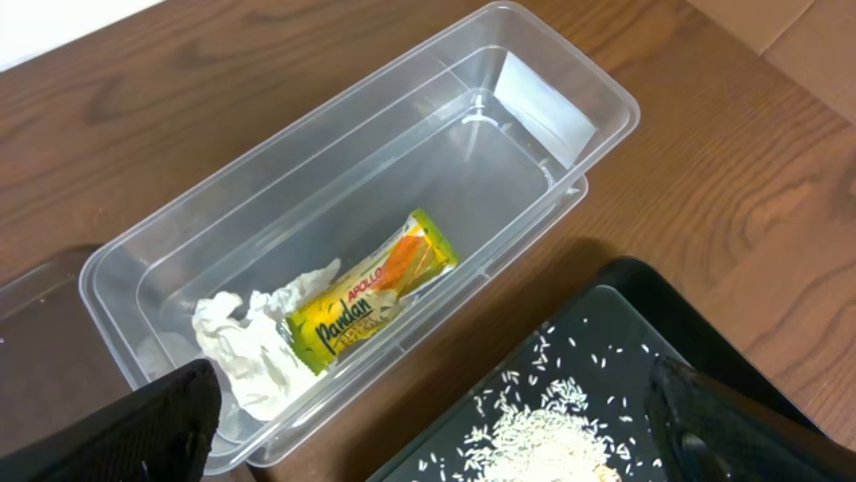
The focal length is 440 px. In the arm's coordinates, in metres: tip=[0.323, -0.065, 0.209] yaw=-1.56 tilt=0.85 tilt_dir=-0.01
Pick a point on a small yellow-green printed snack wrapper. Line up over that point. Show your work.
Small yellow-green printed snack wrapper: pixel (352, 309)
Spot straight below the gripper: (415, 423)
Gap right in the picture ≈ -0.045 m
Gap up in the picture ≈ 0.071 m
Picture right, in the arm's axes = (cos(yaw), sin(yaw)) = (cos(-1.56), sin(-1.56)) = (0.011, -1.000)
Picture up, in the arm's axes = (-sin(yaw), cos(yaw)) = (1.000, 0.011)
Move = gap right * picture right + gap up * picture up = -0.045 * (0.011, -1.000) + 0.071 * (1.000, 0.011) = (0.071, 0.046) m
Target = tip + move = (0.323, -0.065) + (0.071, 0.046) = (0.394, -0.019) m
Distance to move = sqrt(0.071^2 + 0.046^2) = 0.085 m
Lined up before moving (within 0.02 m)? 0.085 >= 0.02, so no
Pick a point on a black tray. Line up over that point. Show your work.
Black tray: pixel (629, 316)
Spot straight below the gripper: (415, 423)
Gap right in the picture ≈ 0.159 m
Gap up in the picture ≈ 0.075 m
Picture right, in the arm's axes = (cos(yaw), sin(yaw)) = (cos(-1.56), sin(-1.56)) = (0.011, -1.000)
Picture up, in the arm's axes = (-sin(yaw), cos(yaw)) = (1.000, 0.011)
Move = gap right * picture right + gap up * picture up = 0.159 * (0.011, -1.000) + 0.075 * (1.000, 0.011) = (0.077, -0.158) m
Target = tip + move = (0.323, -0.065) + (0.077, -0.158) = (0.400, -0.223) m
Distance to move = sqrt(0.077^2 + (-0.158)^2) = 0.176 m
Lined up before moving (within 0.02 m)? 0.176 >= 0.02, so no
